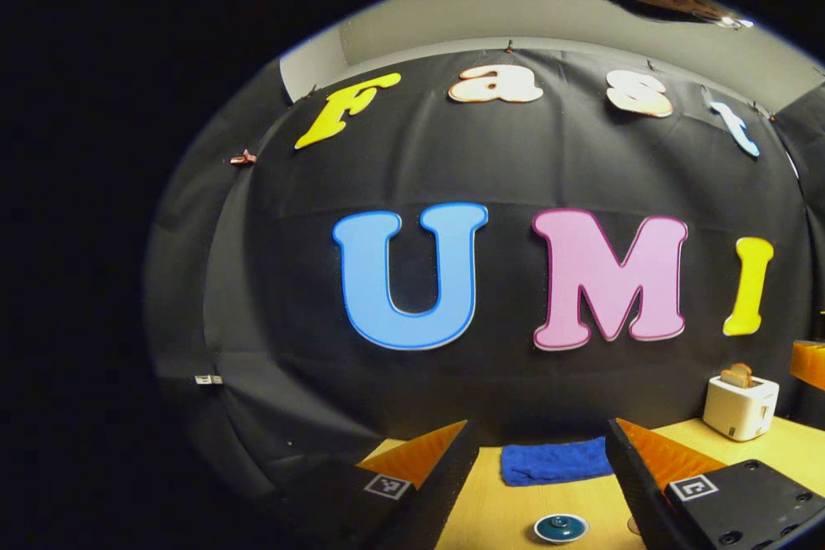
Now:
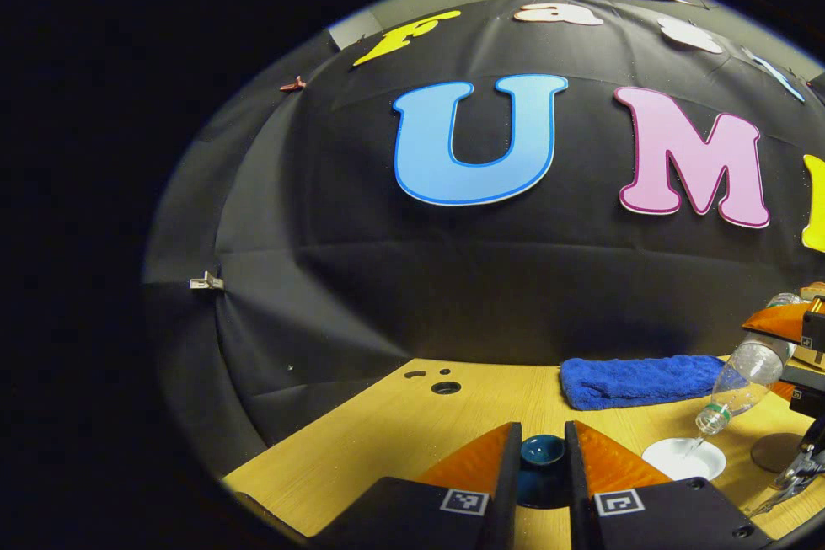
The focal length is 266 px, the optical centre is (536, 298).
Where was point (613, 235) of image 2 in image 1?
[532, 367]
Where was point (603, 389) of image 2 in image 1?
[529, 473]
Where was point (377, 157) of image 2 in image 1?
[329, 288]
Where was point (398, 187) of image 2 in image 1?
[351, 327]
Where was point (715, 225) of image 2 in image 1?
[626, 343]
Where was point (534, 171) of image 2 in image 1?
[459, 324]
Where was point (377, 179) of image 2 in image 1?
[333, 309]
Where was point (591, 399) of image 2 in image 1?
[520, 479]
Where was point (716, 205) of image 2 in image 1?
[627, 328]
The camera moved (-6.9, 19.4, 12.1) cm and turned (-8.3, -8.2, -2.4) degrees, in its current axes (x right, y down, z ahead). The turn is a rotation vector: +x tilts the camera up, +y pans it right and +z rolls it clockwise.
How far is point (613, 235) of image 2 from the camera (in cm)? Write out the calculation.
Match in image 1: (532, 367)
Lens distortion: too large to triangulate
Depth ≈ 42.5 cm
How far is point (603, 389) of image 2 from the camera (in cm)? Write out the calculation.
Match in image 1: (529, 473)
Lens distortion: too large to triangulate
Depth ≈ 38.4 cm
